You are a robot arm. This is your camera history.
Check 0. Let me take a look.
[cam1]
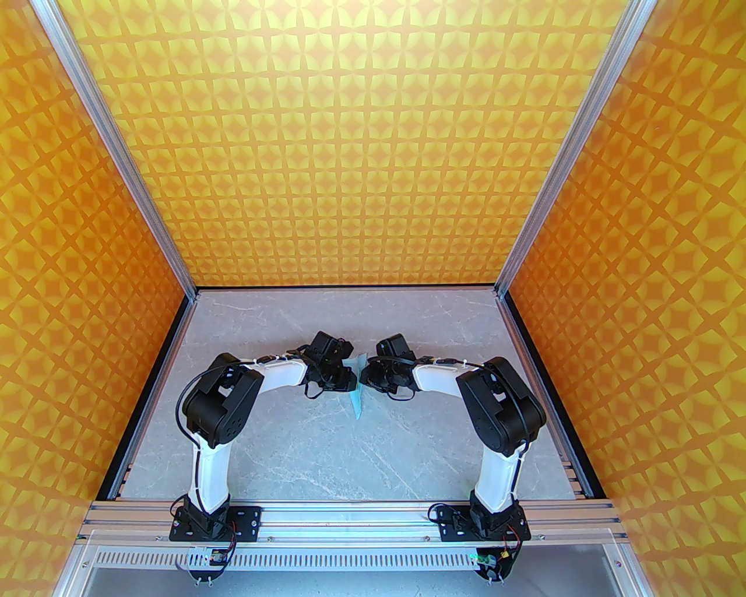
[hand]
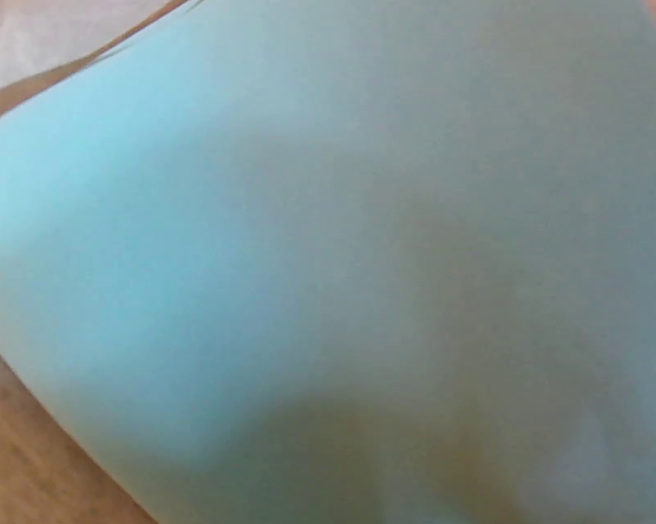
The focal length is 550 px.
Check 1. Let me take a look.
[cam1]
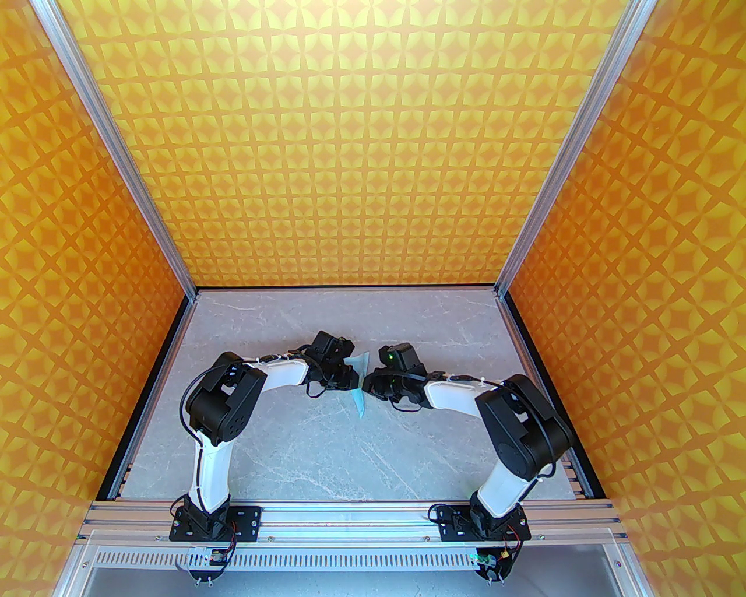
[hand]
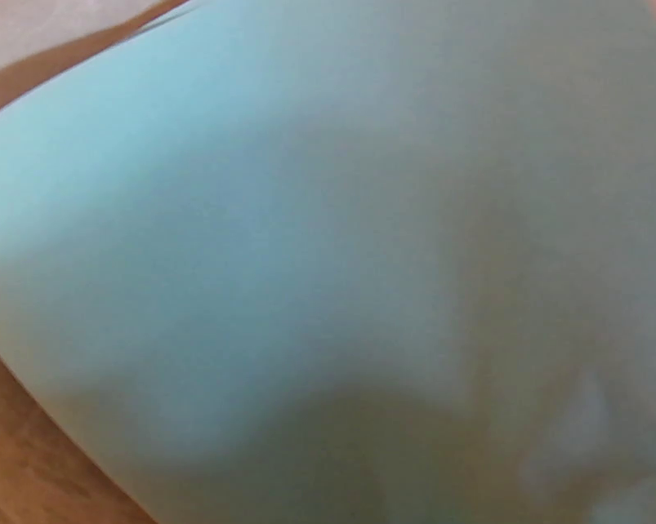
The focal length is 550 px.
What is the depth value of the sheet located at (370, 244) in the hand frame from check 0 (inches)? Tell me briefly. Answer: Approximately 3.0 in.
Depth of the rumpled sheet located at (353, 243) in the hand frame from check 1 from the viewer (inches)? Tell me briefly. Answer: Around 3.0 in.
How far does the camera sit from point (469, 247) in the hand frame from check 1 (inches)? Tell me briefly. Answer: About 3.1 in.
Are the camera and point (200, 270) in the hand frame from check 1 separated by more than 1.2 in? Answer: yep
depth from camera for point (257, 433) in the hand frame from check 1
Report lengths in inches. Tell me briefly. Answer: Maybe 2.9 in.
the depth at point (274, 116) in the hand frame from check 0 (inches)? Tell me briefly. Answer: 2.8 in or so.
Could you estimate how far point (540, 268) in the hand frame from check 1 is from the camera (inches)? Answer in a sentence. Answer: It's roughly 3.1 in from the lens.
